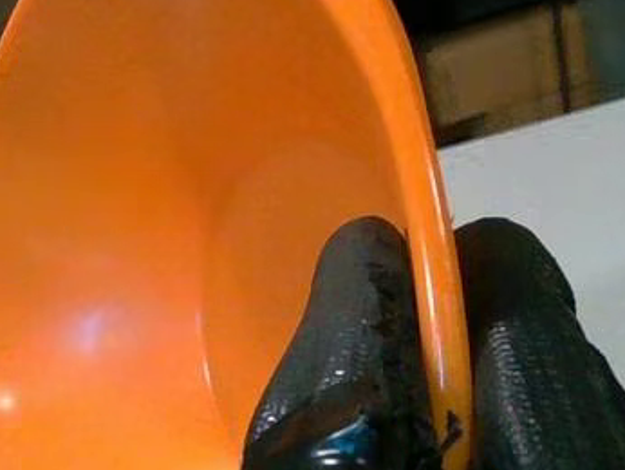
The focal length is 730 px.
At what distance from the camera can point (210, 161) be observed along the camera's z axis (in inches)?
7.10

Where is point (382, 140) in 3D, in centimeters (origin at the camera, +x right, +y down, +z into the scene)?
(0.7, -1.0, 7.6)

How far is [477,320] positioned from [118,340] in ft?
0.513

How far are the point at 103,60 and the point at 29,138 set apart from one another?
0.118 ft

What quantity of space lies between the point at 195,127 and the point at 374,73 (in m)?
0.108

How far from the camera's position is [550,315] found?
0.068m

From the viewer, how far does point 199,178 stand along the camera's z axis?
0.187 meters

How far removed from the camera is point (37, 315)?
0.211 metres

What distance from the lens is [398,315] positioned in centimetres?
6.9

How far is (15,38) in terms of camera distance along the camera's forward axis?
0.173m

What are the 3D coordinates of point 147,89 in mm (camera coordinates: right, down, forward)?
(-39, -34, 175)

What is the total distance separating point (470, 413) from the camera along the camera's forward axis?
0.065 metres

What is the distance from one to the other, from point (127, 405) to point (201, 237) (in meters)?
0.051

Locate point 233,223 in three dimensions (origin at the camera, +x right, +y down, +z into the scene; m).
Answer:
(-0.019, -0.003, 0.183)

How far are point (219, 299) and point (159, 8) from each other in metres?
0.077

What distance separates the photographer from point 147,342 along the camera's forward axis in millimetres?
208

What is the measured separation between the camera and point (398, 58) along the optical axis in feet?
0.242

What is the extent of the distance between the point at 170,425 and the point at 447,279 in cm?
15.0
